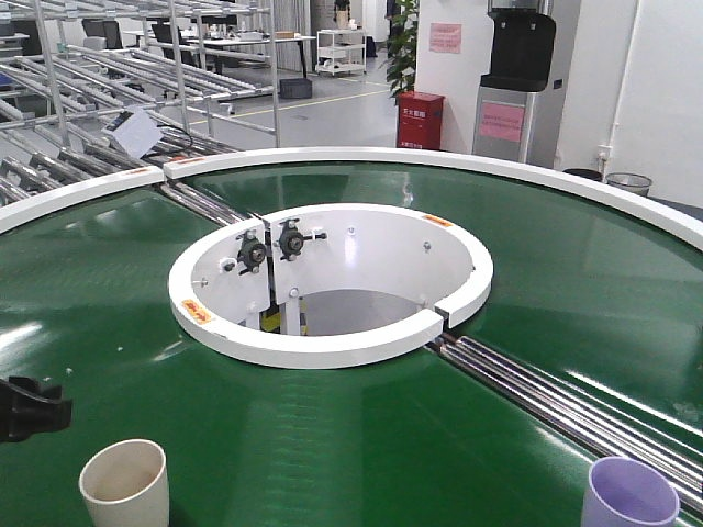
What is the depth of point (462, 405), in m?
0.764
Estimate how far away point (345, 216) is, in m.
1.340
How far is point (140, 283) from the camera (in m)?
1.079
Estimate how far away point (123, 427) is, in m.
0.728
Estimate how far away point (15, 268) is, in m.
1.143
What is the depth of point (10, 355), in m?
0.863
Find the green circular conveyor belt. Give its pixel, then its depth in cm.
(579, 269), 115.6 cm
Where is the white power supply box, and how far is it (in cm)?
(134, 130), 199.5 cm
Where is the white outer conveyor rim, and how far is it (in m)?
(649, 195), 3.283 m
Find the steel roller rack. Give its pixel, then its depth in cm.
(141, 109), 203.6 cm
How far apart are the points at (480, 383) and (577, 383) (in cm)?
14.5
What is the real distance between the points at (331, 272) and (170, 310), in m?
0.516
